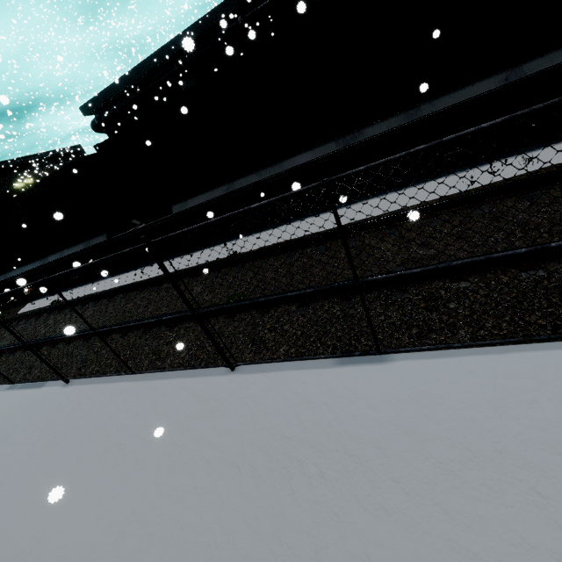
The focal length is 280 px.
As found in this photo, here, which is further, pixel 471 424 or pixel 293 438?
pixel 293 438

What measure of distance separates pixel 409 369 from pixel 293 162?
5975 mm

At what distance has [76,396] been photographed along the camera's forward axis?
5379 mm

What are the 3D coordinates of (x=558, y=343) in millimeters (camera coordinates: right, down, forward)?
(2594, 588, 2631)

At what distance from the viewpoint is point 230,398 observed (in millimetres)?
3832

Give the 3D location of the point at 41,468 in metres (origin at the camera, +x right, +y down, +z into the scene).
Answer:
(-3.83, 3.00, 4.50)

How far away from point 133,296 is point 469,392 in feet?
28.0

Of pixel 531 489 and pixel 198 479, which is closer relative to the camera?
pixel 531 489

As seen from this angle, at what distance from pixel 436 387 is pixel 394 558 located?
4.50 feet

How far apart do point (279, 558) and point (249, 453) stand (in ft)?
3.31

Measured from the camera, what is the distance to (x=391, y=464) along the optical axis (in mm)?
2389

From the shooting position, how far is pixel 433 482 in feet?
7.18

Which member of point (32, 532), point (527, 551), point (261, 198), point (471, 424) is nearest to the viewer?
point (527, 551)

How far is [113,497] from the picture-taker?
3539 millimetres

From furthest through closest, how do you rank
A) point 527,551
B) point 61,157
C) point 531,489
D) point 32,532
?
point 61,157 > point 32,532 > point 531,489 > point 527,551

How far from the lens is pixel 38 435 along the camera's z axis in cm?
499

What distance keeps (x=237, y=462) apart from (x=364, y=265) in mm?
3445

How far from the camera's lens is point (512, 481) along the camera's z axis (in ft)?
6.57

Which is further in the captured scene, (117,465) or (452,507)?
(117,465)

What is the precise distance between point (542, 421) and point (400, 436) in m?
1.06

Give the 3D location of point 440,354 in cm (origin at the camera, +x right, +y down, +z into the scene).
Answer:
(172, 79, 303)

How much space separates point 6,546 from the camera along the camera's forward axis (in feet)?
11.6

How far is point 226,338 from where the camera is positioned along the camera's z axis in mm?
4695
